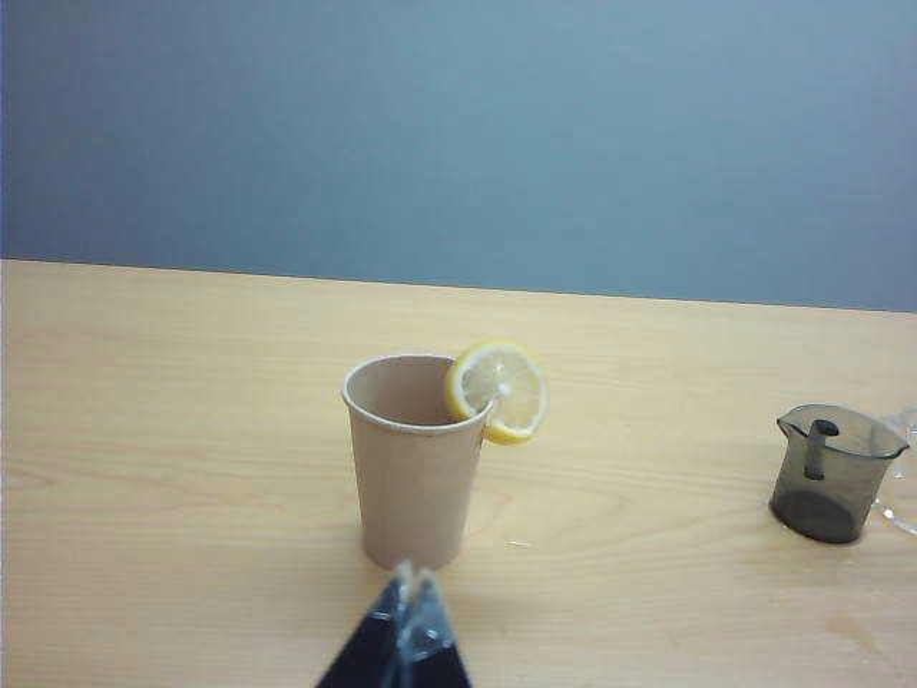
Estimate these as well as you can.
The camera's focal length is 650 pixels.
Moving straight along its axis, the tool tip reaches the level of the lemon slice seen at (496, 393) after 199 millimetres.
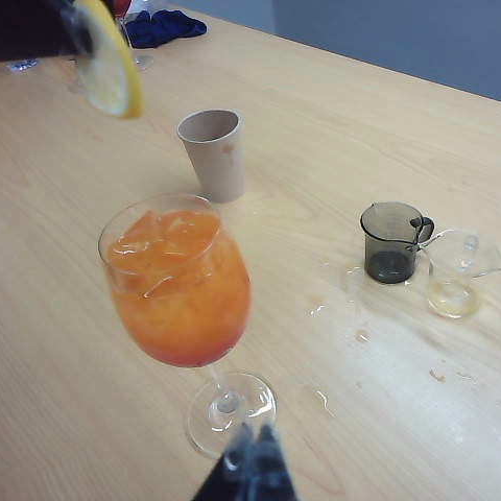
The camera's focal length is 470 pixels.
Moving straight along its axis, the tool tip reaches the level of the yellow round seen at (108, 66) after 155 millimetres.
